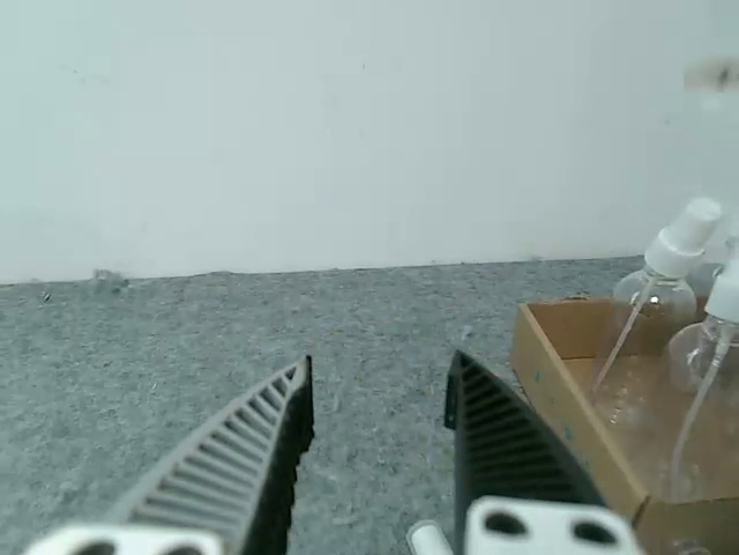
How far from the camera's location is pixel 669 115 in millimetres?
431

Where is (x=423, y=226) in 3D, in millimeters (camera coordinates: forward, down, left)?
(476, -50, -50)

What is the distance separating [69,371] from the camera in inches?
13.22

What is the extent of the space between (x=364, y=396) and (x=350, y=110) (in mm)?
230

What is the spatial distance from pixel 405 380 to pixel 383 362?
0.021 m

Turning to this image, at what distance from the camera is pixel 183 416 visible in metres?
0.305

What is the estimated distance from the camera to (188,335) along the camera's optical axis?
365 mm

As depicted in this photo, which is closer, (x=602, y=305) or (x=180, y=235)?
(x=602, y=305)

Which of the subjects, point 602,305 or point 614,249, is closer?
point 602,305

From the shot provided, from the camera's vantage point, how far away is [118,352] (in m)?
0.352

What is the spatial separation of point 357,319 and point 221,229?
0.558ft

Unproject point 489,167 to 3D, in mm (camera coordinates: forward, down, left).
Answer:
(450, -98, -104)

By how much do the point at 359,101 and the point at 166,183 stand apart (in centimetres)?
17.5

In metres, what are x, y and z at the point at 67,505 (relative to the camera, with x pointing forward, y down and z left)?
(0.257, 0.111, 0.148)

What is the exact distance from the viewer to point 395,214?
1.536ft

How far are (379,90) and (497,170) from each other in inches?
4.88

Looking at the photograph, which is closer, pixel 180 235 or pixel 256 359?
pixel 256 359

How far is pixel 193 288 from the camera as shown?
0.411m

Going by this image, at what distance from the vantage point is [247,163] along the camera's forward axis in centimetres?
43.4

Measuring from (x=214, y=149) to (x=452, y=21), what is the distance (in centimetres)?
20.9

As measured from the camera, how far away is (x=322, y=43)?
0.388 m
